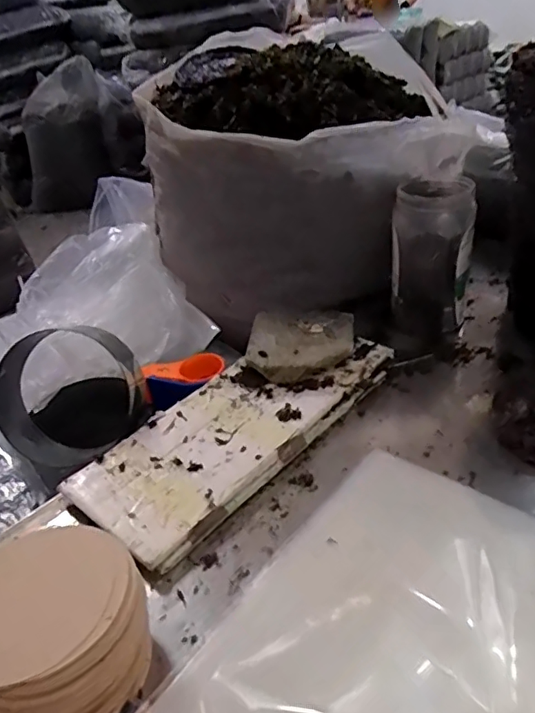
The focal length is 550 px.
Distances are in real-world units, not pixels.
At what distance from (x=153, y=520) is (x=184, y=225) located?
64.2 cm

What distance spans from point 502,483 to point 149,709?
0.420 meters

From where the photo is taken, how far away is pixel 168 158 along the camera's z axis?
0.953 metres

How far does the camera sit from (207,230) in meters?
1.020

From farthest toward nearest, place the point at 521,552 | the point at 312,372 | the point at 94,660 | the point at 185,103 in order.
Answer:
the point at 185,103, the point at 312,372, the point at 521,552, the point at 94,660

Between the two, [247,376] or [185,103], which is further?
[185,103]

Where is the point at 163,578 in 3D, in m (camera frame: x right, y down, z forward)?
(-0.105, 0.225, 0.561)

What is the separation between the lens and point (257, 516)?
0.621 meters

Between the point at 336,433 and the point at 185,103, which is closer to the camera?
the point at 336,433

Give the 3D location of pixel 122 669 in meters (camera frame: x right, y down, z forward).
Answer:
(-0.113, 0.245, 0.433)

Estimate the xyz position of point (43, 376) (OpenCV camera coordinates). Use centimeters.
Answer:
(-34.9, 3.1, 85.9)

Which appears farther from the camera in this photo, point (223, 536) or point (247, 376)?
point (247, 376)

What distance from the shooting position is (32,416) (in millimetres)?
846

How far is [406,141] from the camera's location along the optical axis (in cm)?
84.6

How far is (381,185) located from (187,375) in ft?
1.475

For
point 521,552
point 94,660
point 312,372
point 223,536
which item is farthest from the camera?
point 312,372

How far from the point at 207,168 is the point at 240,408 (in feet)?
1.398

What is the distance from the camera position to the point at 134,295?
106.9 cm

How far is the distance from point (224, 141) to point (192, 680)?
73.2 cm

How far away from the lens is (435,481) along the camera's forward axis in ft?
2.029

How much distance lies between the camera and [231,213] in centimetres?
95.4

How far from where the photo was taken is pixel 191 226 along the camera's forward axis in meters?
1.054

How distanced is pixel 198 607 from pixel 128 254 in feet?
2.563
